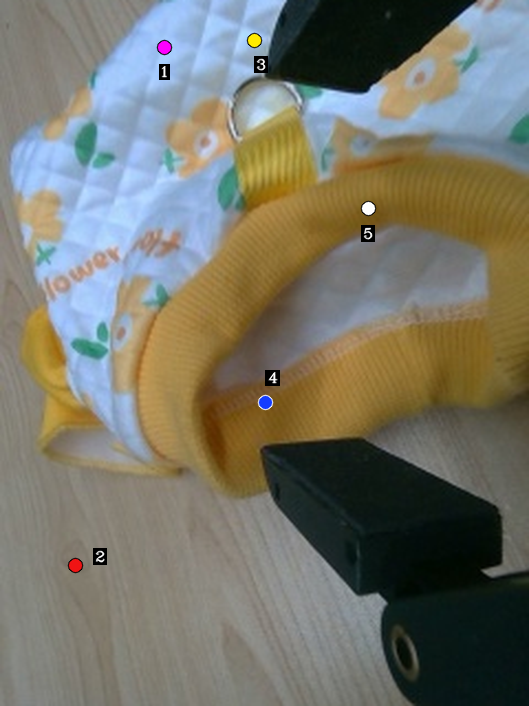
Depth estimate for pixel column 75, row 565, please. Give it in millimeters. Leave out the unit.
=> 189
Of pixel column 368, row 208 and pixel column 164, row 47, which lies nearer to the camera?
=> pixel column 368, row 208
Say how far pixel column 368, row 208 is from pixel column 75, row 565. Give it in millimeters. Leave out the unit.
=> 170
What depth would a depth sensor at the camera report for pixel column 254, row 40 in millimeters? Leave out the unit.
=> 138
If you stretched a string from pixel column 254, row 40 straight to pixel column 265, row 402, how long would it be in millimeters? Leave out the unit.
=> 109
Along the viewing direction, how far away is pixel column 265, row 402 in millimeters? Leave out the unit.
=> 126
